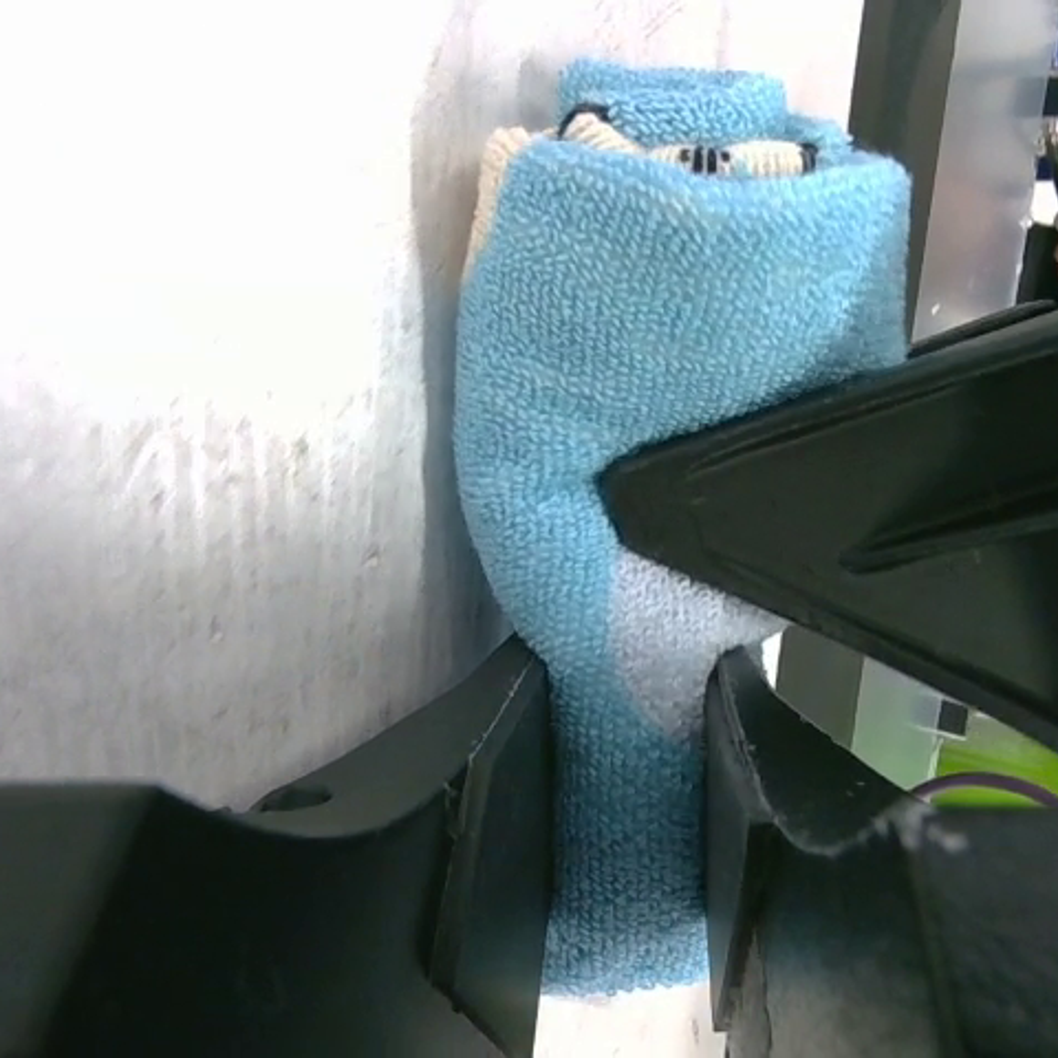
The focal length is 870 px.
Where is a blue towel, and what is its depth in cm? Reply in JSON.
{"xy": [686, 258], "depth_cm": 10.3}
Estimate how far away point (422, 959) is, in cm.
6.3
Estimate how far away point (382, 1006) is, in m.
0.061
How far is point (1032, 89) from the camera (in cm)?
63.4
